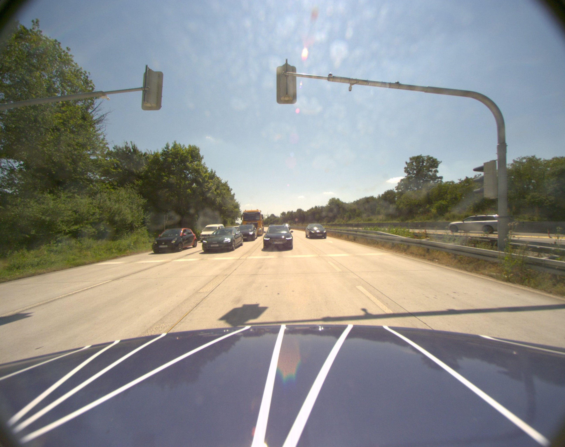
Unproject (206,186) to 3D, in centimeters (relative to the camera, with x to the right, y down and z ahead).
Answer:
(-1016, -521, 2628)

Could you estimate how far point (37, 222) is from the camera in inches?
418

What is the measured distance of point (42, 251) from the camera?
1008 centimetres

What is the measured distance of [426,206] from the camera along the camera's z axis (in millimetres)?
32848

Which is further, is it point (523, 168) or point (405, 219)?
point (405, 219)

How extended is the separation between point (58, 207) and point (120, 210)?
4189 mm

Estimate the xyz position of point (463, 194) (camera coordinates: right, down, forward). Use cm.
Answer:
(2519, -440, 2771)

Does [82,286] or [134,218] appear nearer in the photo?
[82,286]

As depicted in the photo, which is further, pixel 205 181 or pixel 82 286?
pixel 205 181

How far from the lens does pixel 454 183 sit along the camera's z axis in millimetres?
28995

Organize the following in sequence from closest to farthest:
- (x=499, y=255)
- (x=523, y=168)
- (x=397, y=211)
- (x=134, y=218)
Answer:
1. (x=499, y=255)
2. (x=134, y=218)
3. (x=523, y=168)
4. (x=397, y=211)

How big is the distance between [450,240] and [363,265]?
352 cm

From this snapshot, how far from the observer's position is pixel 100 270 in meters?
8.52

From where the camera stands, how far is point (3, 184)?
10.4m

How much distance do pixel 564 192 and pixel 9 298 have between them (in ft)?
114

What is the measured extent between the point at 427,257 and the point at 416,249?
55cm

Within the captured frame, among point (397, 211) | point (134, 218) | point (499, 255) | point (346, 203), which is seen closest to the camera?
point (499, 255)

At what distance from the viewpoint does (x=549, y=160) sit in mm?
19866

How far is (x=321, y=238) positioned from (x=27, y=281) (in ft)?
63.9

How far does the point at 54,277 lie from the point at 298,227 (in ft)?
139

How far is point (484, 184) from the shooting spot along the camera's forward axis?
6205 millimetres

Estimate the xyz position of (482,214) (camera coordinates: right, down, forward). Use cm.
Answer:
(2376, -139, 2366)

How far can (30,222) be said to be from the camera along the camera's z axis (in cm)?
1041
